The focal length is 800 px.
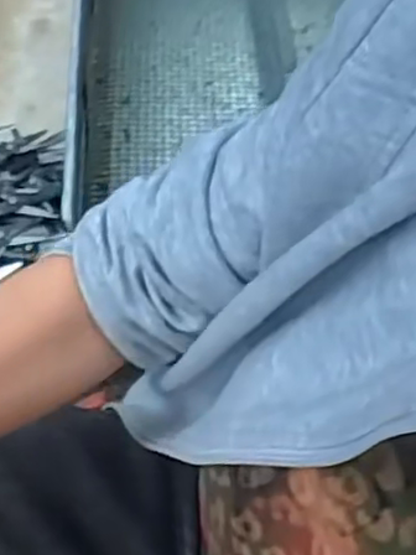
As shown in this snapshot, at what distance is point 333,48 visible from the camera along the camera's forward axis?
0.287 m

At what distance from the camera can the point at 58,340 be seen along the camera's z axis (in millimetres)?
406

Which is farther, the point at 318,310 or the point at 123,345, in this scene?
the point at 123,345

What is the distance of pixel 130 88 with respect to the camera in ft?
3.528

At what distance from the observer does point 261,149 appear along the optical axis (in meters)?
0.336

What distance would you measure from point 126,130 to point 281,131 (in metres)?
0.731

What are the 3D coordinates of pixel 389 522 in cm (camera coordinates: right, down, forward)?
(6.1, 8.2, 28.8)

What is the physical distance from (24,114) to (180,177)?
95.5cm

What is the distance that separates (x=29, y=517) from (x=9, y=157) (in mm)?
798

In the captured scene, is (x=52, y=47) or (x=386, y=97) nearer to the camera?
(x=386, y=97)

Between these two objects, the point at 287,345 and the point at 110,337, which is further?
the point at 110,337

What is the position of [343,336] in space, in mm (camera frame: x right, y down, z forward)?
(48, 21, 298)

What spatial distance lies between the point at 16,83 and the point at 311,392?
3.732 ft

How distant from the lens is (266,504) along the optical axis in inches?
12.67

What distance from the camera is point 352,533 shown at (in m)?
0.297

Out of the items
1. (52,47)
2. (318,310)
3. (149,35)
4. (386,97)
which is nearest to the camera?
(386,97)

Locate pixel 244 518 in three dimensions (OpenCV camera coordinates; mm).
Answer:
(14, 95, 331)

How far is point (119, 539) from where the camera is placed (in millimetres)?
502

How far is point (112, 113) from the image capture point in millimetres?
1035

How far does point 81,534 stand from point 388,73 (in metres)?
0.347

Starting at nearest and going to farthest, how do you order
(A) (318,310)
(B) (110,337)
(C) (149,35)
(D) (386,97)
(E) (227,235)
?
(D) (386,97) → (A) (318,310) → (E) (227,235) → (B) (110,337) → (C) (149,35)

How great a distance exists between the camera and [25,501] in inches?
18.82

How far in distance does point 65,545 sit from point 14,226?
0.689 m
